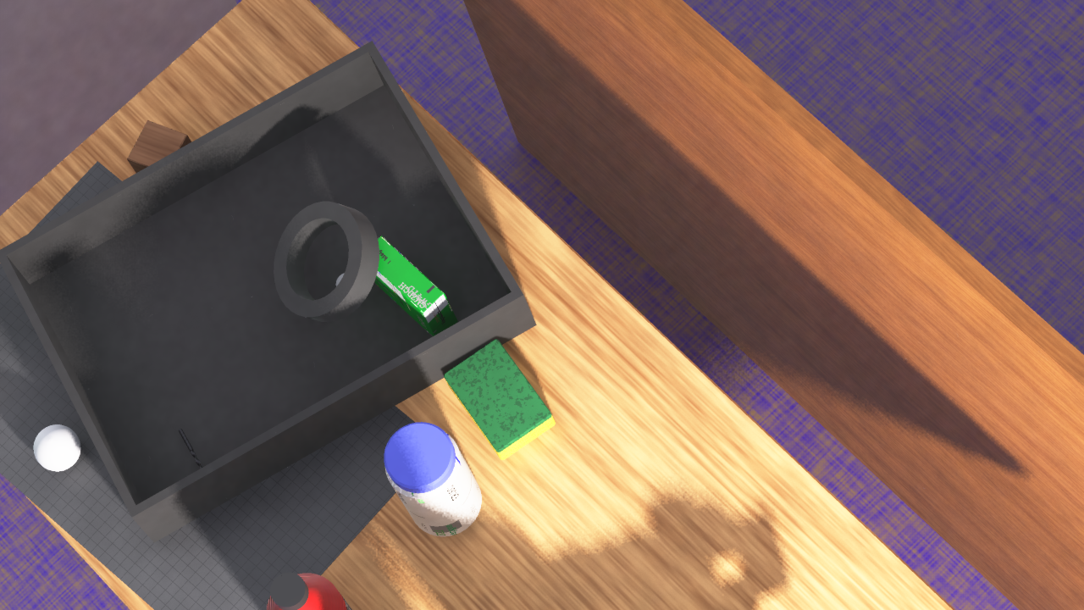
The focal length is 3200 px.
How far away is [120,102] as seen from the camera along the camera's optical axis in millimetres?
3499

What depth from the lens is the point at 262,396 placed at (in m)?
2.935

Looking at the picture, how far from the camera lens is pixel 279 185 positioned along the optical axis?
3.013m

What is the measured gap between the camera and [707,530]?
111.27 inches

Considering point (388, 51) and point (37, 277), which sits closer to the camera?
point (37, 277)

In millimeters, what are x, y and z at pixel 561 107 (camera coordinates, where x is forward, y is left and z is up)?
(3446, -21, 213)

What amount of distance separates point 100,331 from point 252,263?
0.156 meters

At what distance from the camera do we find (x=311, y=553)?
2.875m

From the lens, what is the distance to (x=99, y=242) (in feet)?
9.892

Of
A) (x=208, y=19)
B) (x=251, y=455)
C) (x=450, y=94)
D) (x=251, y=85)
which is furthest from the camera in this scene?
(x=450, y=94)

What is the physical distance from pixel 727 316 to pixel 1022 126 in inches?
16.92

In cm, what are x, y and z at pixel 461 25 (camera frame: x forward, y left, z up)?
(385.0, 9.6, 33.6)

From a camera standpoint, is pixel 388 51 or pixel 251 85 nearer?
pixel 251 85

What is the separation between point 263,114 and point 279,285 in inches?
6.59

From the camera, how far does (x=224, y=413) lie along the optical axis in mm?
2935

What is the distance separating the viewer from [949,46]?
12.275 ft

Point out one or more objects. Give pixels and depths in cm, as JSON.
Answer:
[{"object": "ball", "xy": [57, 447], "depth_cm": 290.7}, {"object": "jar", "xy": [432, 479], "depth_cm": 274.0}]

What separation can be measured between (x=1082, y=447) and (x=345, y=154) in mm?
745
